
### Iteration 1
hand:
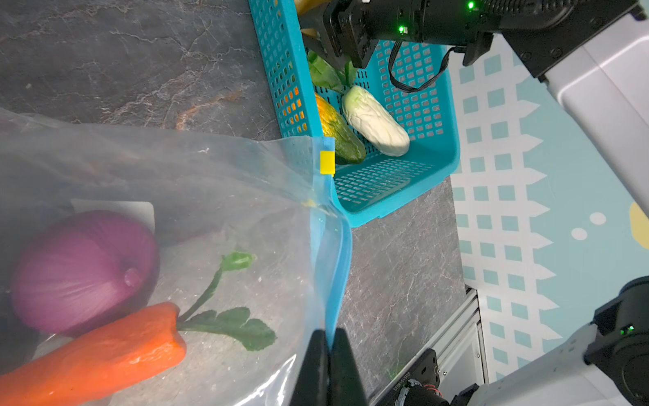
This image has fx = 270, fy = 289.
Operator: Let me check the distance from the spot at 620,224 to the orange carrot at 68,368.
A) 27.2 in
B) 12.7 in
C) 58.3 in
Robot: A
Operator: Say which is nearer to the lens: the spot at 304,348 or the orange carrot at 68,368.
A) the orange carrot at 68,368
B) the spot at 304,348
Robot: A
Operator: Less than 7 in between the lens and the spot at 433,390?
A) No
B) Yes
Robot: A
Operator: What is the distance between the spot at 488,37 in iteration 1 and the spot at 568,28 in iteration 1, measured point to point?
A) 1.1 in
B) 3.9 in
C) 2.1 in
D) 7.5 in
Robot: C

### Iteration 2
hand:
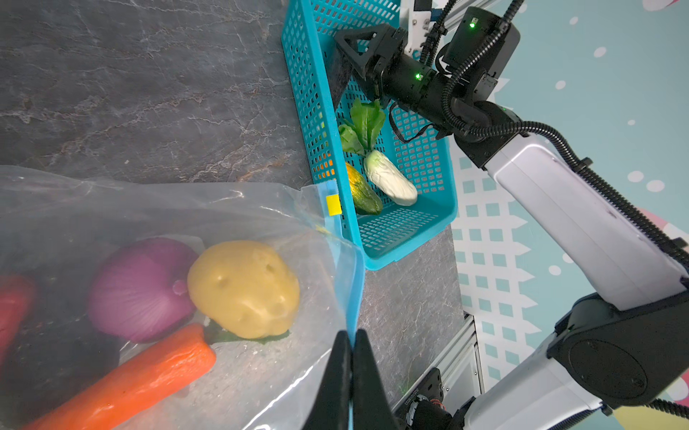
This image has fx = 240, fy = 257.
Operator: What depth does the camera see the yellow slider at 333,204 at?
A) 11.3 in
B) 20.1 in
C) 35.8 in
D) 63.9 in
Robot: A
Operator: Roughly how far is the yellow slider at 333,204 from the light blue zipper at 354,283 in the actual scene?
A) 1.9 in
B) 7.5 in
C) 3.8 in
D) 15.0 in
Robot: B

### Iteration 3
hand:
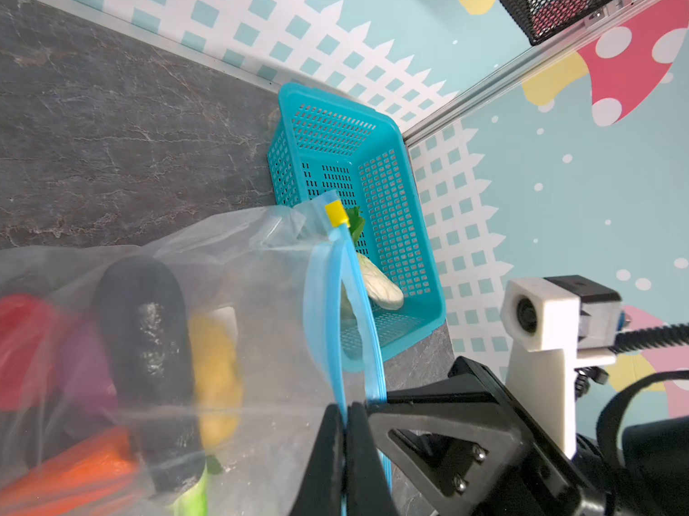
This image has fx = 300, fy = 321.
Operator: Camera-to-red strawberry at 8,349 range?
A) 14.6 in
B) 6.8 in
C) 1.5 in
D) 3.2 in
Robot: B

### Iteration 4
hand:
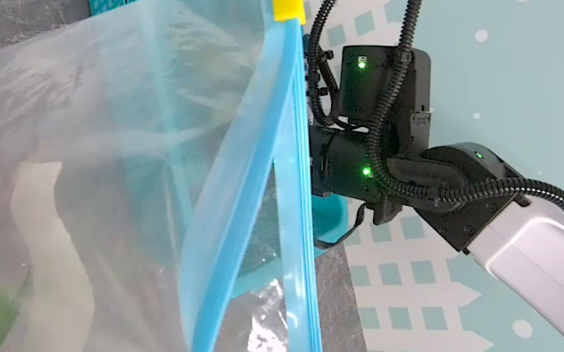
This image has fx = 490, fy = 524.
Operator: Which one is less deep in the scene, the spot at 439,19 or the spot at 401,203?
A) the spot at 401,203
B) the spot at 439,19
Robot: A
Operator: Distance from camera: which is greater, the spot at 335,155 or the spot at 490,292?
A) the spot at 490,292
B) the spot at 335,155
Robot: A

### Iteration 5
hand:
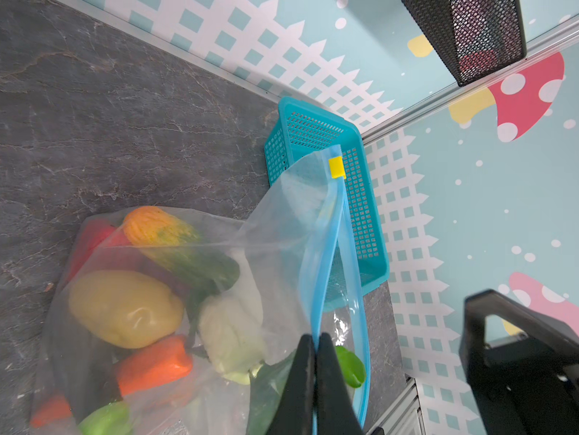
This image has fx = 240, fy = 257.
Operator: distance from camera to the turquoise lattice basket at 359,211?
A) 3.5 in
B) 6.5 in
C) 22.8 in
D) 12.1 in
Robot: C
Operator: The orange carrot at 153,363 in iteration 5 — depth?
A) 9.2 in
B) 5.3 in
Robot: A
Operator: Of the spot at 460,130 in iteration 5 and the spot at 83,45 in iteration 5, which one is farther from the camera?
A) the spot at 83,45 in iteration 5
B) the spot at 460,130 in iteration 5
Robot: B
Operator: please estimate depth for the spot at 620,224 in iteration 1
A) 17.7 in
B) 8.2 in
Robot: A
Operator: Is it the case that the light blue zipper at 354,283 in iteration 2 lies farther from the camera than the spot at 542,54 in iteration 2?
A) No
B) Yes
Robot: A
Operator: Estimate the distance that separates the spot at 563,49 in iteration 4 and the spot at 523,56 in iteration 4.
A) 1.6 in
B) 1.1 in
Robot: A
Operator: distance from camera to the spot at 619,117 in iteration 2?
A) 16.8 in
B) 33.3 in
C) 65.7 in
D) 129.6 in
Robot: A
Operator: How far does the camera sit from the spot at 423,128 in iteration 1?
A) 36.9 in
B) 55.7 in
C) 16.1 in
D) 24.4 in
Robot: C
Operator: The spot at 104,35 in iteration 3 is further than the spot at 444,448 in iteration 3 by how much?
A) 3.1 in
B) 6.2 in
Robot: B
